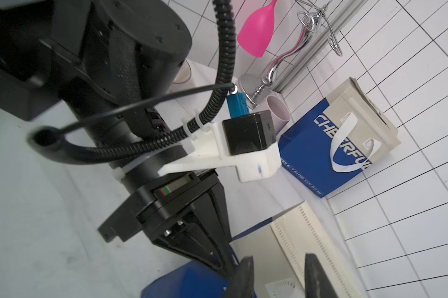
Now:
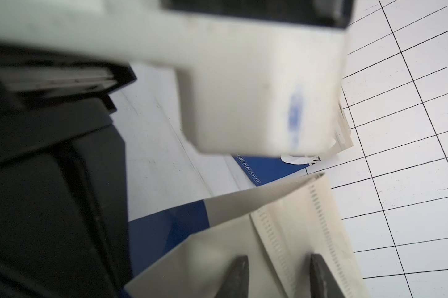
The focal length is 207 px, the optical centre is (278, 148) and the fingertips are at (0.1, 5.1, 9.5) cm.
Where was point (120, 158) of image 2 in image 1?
[223, 192]
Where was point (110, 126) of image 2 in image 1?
[218, 181]
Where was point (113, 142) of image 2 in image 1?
[220, 187]
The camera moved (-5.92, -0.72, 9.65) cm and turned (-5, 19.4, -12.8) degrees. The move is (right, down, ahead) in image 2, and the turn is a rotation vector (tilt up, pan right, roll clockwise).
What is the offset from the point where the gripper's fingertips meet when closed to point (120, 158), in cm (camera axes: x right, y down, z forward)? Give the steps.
In image 1: (223, 192)
Lens distortion: small, but non-square pixels can throw off triangulation
Depth ≈ 7.9 cm
Right of the camera = (x − centre x) × depth ÷ focal length = (120 − 278) × 7.9 ÷ 207 = -6.0 cm
Down from the camera = (y − centre y) × depth ÷ focal length = (158 − 148) × 7.9 ÷ 207 = 0.4 cm
Offset = (right, down, depth) − fingertips = (-6.0, 0.4, 7.9) − (0.1, 5.1, 9.5) = (-6.1, -4.7, -1.6) cm
Between the fingers? no
